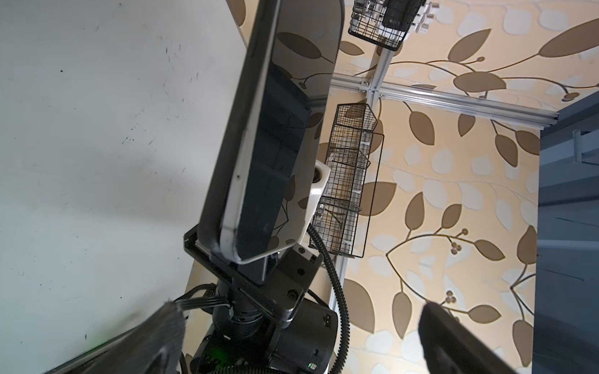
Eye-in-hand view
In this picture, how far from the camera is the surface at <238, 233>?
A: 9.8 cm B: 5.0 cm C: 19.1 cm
A
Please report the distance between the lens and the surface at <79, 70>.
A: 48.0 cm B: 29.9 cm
B
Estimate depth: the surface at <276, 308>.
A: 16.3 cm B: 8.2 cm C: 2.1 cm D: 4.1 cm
A
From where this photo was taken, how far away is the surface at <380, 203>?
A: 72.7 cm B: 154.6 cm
A
